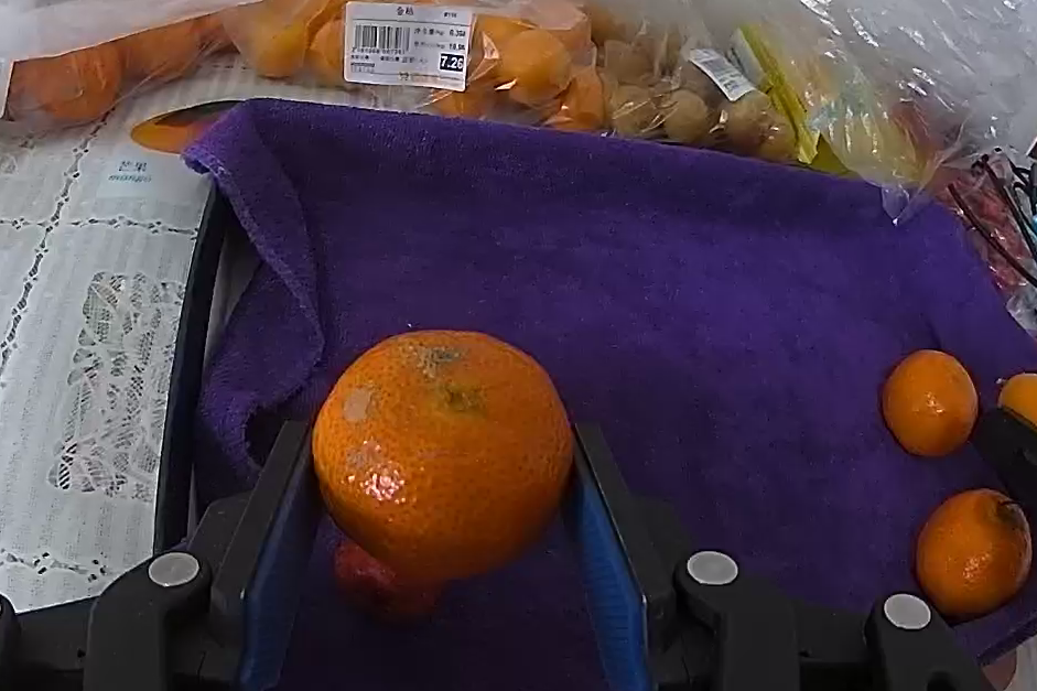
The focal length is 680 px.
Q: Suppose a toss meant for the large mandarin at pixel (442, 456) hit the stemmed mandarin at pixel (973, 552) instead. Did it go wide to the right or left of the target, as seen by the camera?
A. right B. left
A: A
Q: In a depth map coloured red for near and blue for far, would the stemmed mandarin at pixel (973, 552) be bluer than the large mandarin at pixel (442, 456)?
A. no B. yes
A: B
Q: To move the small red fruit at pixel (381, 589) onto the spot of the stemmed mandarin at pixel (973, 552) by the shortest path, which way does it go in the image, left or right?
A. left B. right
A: B
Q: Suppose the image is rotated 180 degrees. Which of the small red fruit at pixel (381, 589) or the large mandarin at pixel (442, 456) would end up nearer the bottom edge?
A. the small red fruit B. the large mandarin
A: B
